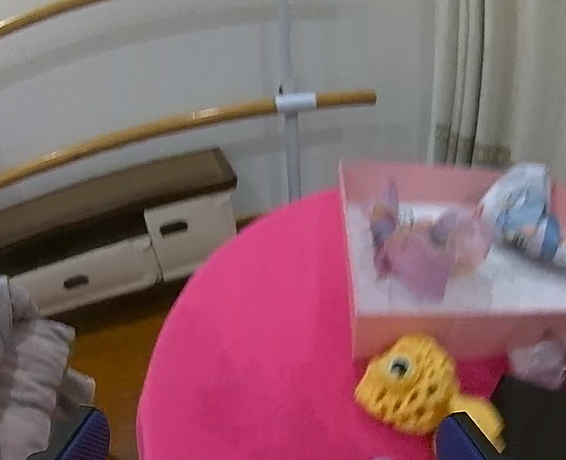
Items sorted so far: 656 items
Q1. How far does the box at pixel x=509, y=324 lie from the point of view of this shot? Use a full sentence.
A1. By my estimate, the box at pixel x=509, y=324 is 25.2 cm from the camera.

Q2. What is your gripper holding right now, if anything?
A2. Nothing

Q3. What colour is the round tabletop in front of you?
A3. The round tabletop is bright pink.

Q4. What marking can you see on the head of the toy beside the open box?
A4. A black and white eye

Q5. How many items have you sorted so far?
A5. I have sorted 656 items so far.

